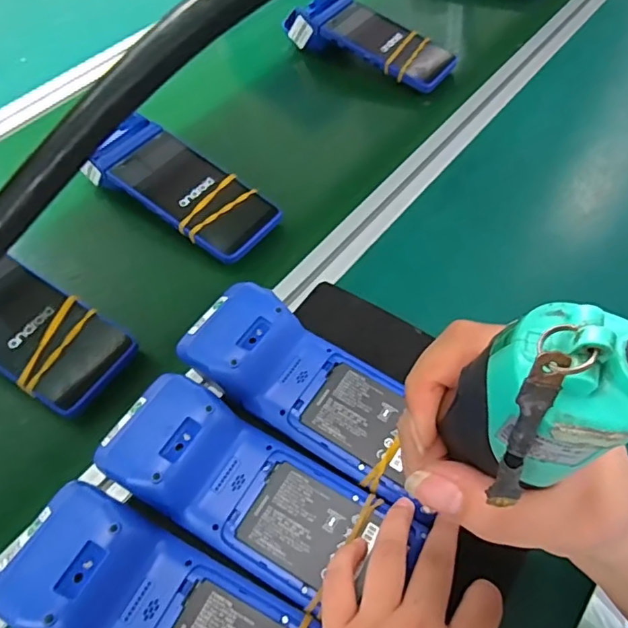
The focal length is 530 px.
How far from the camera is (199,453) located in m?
0.365

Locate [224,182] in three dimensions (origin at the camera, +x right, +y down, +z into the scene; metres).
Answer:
(-0.088, -0.131, 0.540)

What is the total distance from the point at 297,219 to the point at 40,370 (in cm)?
46.4

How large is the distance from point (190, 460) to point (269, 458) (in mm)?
53

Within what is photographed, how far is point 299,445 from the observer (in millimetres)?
386

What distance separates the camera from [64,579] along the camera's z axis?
0.318 m

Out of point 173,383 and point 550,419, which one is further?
point 173,383

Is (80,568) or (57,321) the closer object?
(80,568)

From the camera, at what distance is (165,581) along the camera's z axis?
338 millimetres

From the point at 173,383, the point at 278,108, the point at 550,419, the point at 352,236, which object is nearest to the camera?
the point at 550,419

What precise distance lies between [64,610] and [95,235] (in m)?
0.371

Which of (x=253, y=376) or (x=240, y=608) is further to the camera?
(x=253, y=376)

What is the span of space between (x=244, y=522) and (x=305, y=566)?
0.161 ft

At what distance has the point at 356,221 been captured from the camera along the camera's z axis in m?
0.536

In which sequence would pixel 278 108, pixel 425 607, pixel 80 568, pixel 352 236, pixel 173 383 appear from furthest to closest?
pixel 278 108 → pixel 352 236 → pixel 173 383 → pixel 80 568 → pixel 425 607

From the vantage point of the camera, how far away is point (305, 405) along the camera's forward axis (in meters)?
0.400

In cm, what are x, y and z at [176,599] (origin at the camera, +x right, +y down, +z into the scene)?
(-8.3, 17.5, 33.3)

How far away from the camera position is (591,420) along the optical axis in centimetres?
12.0

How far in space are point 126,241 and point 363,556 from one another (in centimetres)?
41.1

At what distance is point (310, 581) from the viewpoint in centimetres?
33.5

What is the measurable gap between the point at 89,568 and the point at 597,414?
1.017 feet

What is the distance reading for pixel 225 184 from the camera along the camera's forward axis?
540 mm

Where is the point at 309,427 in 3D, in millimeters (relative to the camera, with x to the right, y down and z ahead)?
(-2, 83, 390)
